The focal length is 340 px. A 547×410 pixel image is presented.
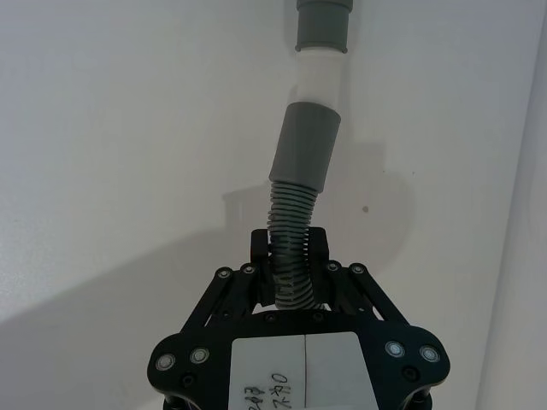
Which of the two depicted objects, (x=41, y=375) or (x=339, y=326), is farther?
(x=41, y=375)

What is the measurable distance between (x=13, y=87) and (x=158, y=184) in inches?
3.16

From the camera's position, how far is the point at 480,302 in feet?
0.83

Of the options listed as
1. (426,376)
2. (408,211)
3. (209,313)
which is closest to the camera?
(426,376)

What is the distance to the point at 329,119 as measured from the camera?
16.1 cm

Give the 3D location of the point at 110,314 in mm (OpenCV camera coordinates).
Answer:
(-90, 60, 183)

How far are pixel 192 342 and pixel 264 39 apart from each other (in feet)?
0.50

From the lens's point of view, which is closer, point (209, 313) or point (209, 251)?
point (209, 313)

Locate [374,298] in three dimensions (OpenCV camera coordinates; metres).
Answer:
(0.040, 0.038, 0.135)

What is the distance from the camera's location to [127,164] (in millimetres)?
176

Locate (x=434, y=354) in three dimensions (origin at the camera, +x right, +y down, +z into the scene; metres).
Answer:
(0.050, 0.046, 0.104)

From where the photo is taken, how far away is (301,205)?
0.16 meters

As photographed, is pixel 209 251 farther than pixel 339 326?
Yes

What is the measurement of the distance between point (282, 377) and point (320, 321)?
0.03 m

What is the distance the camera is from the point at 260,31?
17.9cm

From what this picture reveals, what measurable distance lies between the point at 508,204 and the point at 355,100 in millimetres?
145

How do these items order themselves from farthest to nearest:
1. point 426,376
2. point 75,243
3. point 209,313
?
point 75,243 > point 209,313 > point 426,376

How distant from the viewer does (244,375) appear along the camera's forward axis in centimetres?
9.5

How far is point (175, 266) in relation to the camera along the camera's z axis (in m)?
0.19

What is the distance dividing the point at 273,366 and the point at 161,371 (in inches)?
1.28

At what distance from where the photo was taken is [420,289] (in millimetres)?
242

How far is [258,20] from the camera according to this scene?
17.8 centimetres
